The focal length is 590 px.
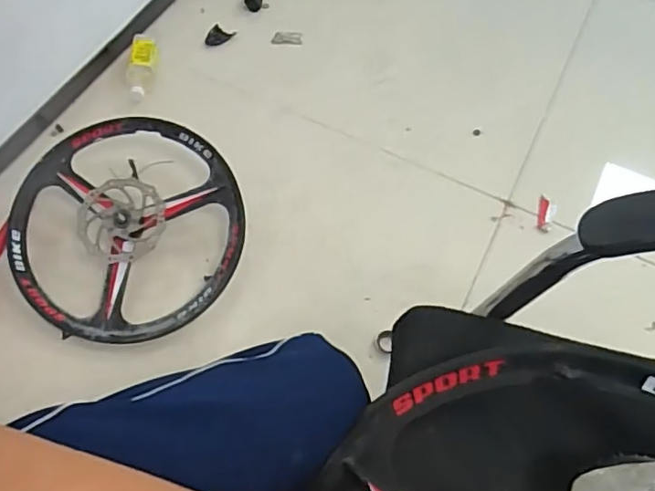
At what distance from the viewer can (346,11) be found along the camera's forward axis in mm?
1495

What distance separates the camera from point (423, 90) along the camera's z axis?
53.72 inches

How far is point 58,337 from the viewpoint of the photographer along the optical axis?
101.0 cm

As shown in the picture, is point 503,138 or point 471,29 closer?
point 503,138

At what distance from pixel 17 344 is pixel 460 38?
1198mm

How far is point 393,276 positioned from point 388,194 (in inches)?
7.68

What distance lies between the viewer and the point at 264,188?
1170mm

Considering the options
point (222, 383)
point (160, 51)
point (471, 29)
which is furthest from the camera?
point (471, 29)

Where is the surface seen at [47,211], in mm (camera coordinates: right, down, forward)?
(-521, -64, 1080)

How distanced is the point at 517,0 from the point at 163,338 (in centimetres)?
122.2

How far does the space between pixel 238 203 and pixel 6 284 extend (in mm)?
437

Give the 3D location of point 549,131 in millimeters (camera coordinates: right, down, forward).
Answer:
(483, -248, 1302)

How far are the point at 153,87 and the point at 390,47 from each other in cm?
58.0

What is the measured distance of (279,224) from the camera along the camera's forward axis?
44.53 inches

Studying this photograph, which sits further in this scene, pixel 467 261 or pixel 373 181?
pixel 373 181

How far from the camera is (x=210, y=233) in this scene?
1.19 m

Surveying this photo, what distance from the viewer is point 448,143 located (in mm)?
1269

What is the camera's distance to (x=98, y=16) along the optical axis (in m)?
1.43

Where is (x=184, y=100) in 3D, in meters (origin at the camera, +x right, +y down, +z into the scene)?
(-0.311, -0.314, 1.267)

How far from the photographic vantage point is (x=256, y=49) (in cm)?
140.0

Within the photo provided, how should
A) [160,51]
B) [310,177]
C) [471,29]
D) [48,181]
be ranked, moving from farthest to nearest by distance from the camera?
[471,29] > [160,51] > [310,177] > [48,181]

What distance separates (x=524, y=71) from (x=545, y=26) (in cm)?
17.4

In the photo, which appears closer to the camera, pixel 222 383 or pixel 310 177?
pixel 222 383
